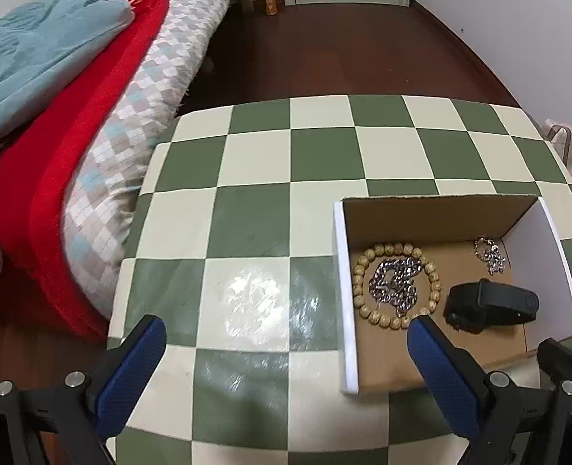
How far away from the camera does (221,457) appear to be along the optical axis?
17.3 centimetres

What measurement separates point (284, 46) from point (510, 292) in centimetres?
153.8

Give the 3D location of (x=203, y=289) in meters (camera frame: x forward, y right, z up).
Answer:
(0.243, -0.071, -0.049)

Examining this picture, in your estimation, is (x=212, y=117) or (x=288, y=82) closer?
(x=212, y=117)

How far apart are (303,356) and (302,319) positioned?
0.030 metres

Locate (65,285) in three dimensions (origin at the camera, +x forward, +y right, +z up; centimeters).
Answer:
(28.6, -27.6, -6.6)

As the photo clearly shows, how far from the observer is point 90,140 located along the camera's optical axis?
0.322 meters

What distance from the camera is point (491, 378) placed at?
0.062m

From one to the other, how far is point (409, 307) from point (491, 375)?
156 millimetres

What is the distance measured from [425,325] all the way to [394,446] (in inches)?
5.75

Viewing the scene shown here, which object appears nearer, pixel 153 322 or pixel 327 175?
pixel 153 322

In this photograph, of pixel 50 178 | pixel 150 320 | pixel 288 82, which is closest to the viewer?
pixel 150 320

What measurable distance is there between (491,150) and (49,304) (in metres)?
0.665

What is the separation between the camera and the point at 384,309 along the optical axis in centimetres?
21.7

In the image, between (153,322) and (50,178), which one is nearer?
(153,322)

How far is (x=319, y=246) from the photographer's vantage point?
25.2 cm

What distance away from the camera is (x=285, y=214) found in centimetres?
27.2

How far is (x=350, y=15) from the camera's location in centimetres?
150.4

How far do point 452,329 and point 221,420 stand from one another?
0.197 m

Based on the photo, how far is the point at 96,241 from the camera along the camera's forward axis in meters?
0.282

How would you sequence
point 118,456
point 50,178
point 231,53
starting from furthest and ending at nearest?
1. point 231,53
2. point 50,178
3. point 118,456

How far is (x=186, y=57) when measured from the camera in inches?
19.82

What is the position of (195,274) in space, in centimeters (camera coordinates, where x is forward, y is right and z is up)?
(25.1, -8.0, -3.7)
